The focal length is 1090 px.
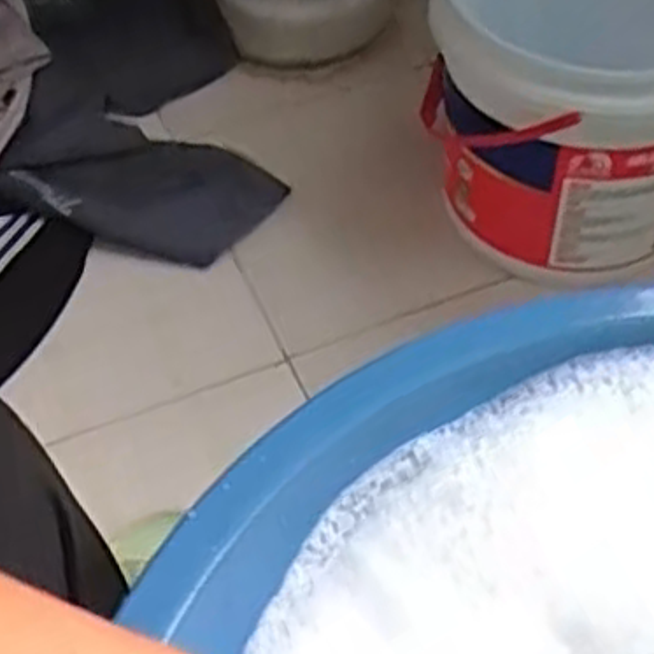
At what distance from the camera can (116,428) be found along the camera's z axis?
3.063 feet

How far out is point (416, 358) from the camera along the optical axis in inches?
17.46

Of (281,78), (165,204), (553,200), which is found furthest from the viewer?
(281,78)

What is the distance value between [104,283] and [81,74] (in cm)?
25.0

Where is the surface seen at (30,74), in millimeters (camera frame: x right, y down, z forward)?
(-302, -257, 1083)

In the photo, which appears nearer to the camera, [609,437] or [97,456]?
[609,437]

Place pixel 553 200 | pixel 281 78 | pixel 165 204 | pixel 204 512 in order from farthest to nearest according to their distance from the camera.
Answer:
pixel 281 78
pixel 165 204
pixel 553 200
pixel 204 512

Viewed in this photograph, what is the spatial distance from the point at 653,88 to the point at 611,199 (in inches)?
4.32

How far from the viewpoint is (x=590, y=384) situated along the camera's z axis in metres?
0.456

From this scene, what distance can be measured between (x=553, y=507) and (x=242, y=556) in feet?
0.382

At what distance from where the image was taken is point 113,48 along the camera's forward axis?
112.5 cm

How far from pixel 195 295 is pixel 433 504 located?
596mm

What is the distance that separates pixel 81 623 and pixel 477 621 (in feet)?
0.557

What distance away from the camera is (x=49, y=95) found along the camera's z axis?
3.570ft

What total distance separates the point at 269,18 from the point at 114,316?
1.238ft

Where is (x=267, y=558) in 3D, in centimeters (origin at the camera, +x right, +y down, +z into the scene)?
(-2.3, 8.6, 41.8)

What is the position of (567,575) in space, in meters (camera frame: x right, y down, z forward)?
(0.087, 0.090, 0.417)

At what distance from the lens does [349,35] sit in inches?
46.63

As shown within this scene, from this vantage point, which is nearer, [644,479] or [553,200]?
[644,479]

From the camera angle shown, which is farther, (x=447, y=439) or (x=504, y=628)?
(x=447, y=439)

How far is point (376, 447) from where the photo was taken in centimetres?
44.1

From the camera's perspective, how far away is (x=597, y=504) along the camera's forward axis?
0.423 m

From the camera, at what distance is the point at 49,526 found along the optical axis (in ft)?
1.435
